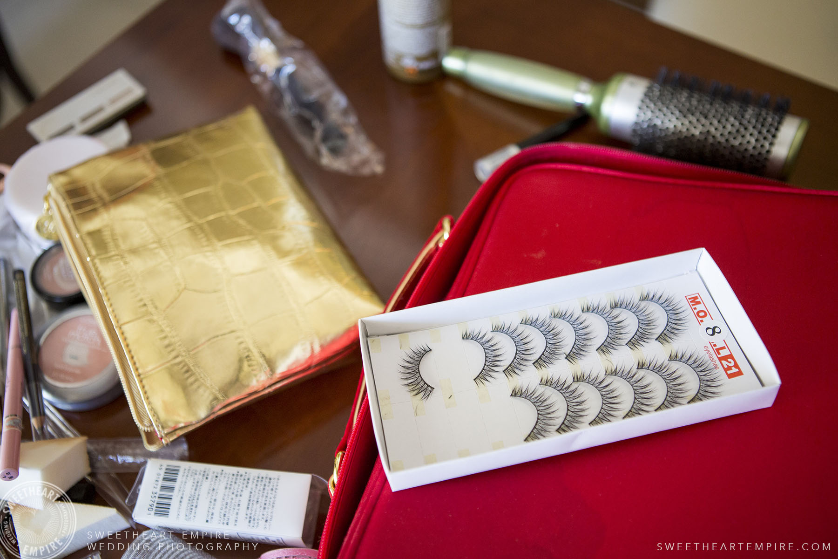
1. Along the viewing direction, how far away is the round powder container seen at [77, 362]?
0.400 m
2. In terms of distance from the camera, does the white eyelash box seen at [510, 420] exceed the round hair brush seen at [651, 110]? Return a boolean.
false
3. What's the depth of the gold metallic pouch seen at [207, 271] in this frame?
0.392 m
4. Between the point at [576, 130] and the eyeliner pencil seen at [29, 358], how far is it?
0.345 m
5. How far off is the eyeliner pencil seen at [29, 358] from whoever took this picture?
0.394 m
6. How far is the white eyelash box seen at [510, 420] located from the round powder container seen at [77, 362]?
0.234 m
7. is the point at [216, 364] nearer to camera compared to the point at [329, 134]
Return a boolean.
true
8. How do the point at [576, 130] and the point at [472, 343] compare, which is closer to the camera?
the point at [472, 343]
